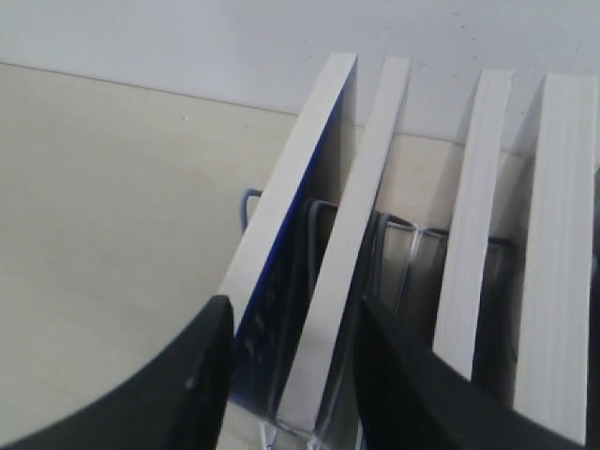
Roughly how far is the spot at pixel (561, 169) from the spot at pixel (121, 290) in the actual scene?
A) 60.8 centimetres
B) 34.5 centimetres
B
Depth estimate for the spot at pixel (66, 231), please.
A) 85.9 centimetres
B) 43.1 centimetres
B
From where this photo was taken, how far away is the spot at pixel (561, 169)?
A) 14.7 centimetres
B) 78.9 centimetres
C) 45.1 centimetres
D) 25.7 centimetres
A
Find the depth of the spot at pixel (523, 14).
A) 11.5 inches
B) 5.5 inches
A
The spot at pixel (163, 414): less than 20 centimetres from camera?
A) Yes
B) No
A
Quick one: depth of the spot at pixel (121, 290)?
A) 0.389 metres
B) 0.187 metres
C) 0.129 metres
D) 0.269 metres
A
